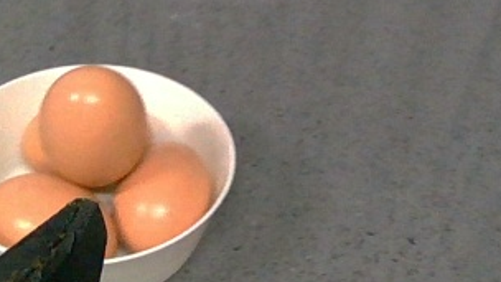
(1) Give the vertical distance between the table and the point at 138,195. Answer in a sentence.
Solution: It's 4.0 cm up.
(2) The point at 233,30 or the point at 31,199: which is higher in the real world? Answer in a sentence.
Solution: It's the point at 31,199.
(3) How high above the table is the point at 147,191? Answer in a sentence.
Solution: It's 4.2 cm up.
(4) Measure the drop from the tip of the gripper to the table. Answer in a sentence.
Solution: The drop is 17.0 cm.
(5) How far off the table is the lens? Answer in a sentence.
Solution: The camera is at 24.3 cm.
